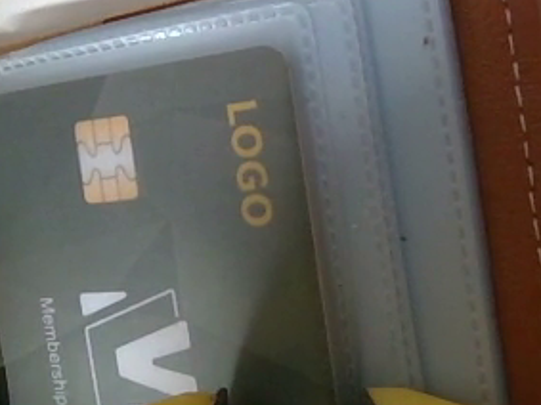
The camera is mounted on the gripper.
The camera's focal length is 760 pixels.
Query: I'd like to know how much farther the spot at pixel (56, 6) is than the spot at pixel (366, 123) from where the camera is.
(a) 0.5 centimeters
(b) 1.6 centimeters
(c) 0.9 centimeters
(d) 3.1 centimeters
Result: d
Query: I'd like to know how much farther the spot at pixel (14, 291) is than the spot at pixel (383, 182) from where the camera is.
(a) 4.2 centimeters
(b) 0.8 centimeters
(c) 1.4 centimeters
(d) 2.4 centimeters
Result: d
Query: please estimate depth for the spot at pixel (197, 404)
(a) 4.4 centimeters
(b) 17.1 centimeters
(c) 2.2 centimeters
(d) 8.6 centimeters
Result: d
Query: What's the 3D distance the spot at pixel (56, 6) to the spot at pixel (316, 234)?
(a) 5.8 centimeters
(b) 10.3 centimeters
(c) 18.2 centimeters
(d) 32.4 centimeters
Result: a
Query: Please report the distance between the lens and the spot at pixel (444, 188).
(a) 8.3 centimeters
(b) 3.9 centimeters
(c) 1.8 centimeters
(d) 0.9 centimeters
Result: a
